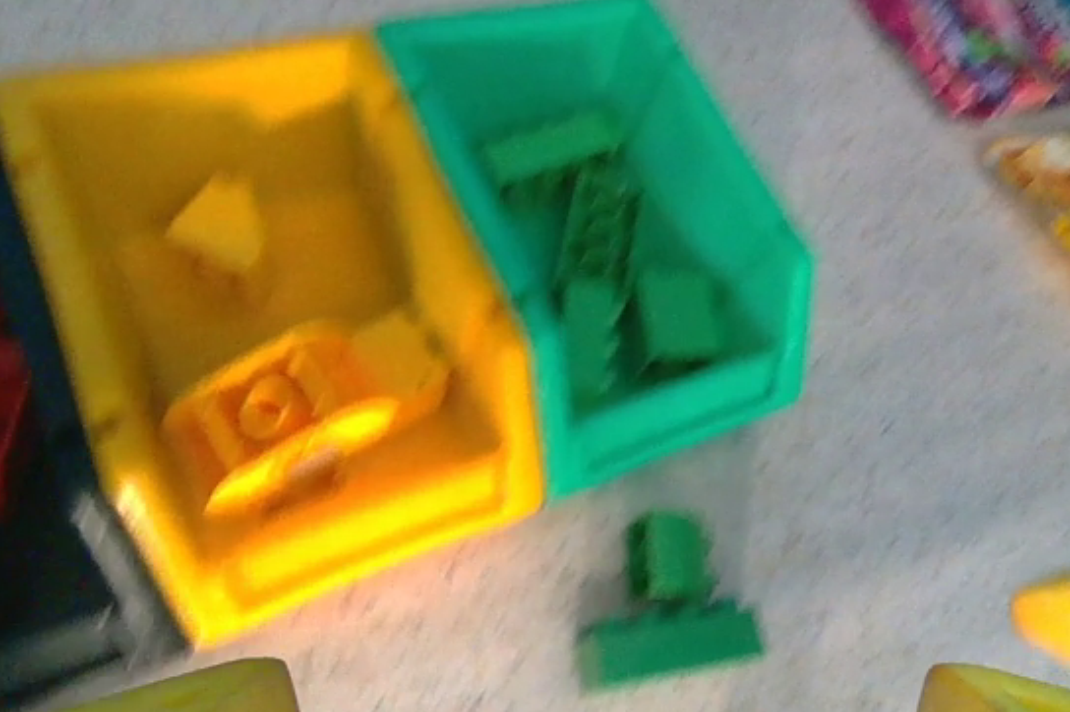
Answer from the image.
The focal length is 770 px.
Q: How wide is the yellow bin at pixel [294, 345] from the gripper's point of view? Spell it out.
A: twelve centimetres
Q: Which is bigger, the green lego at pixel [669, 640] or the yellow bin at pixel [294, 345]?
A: the yellow bin
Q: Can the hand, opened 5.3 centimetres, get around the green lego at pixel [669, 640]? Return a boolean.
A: true
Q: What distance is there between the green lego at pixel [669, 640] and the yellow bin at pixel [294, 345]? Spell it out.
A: sixteen centimetres
